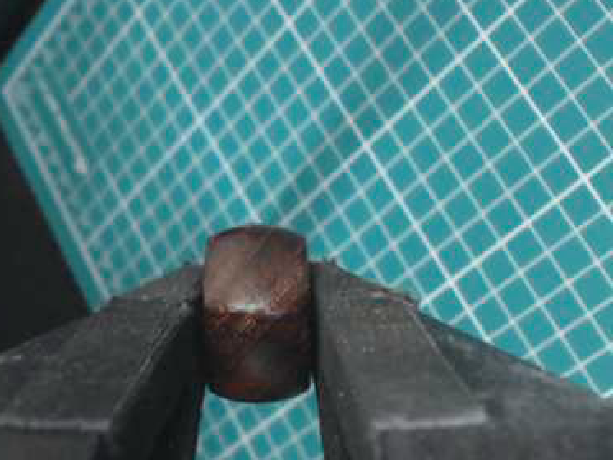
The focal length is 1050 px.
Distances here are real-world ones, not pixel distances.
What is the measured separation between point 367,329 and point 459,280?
19.8 centimetres

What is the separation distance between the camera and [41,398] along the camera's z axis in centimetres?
8.9

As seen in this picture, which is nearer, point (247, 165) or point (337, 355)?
point (337, 355)

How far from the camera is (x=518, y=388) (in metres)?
0.09

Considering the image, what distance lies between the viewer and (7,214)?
0.45 m

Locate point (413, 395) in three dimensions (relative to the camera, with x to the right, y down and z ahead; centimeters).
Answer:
(0.9, 1.4, 8.6)

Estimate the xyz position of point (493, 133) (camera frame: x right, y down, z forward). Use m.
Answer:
(0.053, -0.027, 0.299)

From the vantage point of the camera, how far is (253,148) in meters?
0.36

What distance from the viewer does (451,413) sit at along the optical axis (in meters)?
0.08

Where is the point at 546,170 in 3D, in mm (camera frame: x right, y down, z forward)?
(66, -16, 289)

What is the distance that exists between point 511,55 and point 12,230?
0.804 feet

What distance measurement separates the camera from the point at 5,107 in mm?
440

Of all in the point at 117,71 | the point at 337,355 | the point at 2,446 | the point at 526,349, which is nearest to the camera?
the point at 2,446

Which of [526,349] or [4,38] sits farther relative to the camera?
[4,38]

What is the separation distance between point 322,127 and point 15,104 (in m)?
0.16

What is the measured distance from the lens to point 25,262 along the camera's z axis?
17.44 inches

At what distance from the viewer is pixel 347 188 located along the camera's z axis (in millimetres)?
332

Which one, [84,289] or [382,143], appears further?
[84,289]

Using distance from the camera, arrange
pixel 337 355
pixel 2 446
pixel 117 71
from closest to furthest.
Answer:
pixel 2 446 → pixel 337 355 → pixel 117 71

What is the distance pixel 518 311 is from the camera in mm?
296

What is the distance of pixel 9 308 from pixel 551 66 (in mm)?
268

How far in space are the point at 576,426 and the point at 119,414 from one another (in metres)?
0.04

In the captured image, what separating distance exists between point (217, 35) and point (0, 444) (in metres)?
0.30
